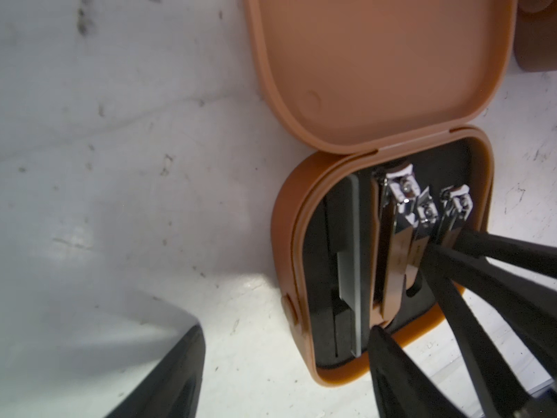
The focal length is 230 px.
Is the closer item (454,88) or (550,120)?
(454,88)

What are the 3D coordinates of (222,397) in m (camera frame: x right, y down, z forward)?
(-0.026, 0.085, 0.115)

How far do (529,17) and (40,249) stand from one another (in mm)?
199

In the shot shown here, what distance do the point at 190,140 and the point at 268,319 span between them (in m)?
0.080

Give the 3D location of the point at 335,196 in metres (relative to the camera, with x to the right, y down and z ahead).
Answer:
(0.020, -0.004, 0.081)

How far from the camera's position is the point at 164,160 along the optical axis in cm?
7.3

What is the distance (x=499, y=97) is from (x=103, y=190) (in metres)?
0.185

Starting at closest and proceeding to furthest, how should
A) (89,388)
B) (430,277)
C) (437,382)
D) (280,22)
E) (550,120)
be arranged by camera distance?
(280,22) < (89,388) < (430,277) < (550,120) < (437,382)

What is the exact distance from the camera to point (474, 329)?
99 millimetres

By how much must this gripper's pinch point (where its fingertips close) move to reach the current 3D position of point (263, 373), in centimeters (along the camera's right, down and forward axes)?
(-1.2, 2.9, 2.5)

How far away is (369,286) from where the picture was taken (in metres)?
0.100

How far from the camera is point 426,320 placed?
138 millimetres

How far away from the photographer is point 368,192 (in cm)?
8.5

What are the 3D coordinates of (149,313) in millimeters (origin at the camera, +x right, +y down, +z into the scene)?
(-46, 35, 88)

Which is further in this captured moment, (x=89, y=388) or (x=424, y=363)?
(x=424, y=363)

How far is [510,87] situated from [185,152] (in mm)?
169

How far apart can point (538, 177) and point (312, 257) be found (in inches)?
8.03

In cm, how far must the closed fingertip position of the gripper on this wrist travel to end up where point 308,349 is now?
1.0

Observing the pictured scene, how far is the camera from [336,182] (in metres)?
0.078

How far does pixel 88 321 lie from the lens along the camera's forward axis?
81mm

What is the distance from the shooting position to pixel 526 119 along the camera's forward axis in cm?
13.7

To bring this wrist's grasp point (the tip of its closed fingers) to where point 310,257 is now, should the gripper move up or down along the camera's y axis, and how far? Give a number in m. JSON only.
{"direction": "up", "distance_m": 0.032}

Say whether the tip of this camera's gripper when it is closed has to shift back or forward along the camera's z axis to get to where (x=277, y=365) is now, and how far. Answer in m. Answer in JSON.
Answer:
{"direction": "forward", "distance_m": 0.027}

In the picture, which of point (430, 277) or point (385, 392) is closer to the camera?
point (385, 392)

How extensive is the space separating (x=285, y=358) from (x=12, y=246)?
11.4cm

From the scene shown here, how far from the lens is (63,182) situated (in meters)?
0.066

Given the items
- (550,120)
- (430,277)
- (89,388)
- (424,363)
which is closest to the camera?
(89,388)
